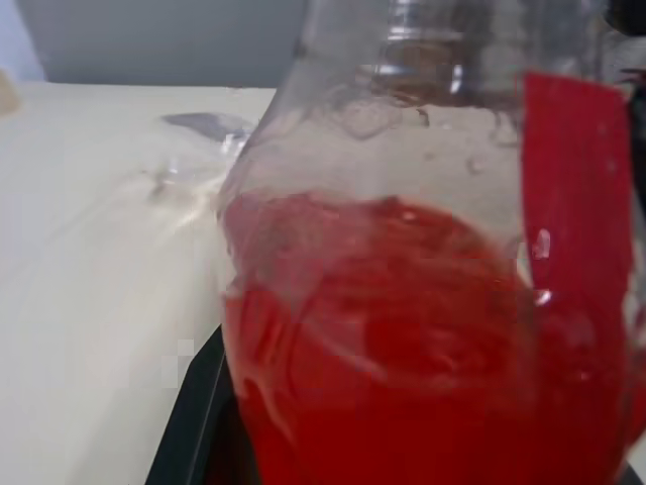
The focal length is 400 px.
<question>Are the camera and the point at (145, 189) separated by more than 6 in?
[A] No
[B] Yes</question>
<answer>B</answer>
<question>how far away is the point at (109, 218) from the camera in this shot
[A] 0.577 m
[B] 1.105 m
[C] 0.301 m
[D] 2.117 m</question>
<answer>C</answer>
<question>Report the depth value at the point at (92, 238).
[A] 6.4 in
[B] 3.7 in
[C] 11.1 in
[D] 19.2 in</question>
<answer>C</answer>
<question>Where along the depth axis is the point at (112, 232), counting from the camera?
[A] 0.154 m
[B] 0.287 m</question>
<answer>B</answer>
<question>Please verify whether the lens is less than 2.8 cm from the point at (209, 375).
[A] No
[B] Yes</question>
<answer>A</answer>
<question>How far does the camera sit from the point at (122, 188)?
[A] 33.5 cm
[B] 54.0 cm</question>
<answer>A</answer>
